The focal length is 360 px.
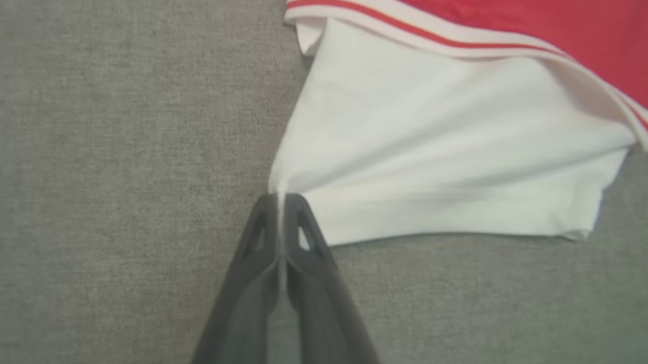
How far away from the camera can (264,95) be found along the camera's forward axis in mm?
130

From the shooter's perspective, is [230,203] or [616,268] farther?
[616,268]

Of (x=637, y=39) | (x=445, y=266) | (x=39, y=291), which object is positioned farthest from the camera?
(x=637, y=39)

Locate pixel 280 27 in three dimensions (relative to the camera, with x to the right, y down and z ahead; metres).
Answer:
(-0.017, -0.061, 0.141)

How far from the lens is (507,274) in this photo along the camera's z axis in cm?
13.4

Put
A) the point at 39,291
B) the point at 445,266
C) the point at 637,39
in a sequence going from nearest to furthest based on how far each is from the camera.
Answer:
the point at 39,291, the point at 445,266, the point at 637,39

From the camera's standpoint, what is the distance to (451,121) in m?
0.14

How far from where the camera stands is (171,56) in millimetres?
126

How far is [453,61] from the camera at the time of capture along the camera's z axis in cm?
14.4

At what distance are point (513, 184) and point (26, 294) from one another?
0.17m

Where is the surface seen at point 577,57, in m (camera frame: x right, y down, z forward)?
(0.106, -0.052, 0.158)

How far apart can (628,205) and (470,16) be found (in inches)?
3.93

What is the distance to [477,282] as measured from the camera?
0.13m

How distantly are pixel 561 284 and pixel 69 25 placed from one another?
8.03 inches

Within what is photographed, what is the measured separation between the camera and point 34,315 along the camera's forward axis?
0.313 ft

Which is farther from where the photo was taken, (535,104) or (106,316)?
(535,104)

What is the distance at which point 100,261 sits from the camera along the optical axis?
0.10 meters

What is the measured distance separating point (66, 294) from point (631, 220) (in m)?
0.21

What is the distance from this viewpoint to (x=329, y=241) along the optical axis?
119mm

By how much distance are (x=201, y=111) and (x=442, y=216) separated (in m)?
0.09

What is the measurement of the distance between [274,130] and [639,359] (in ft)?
0.53

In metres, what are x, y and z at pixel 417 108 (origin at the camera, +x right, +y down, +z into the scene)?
(0.033, -0.027, 0.134)
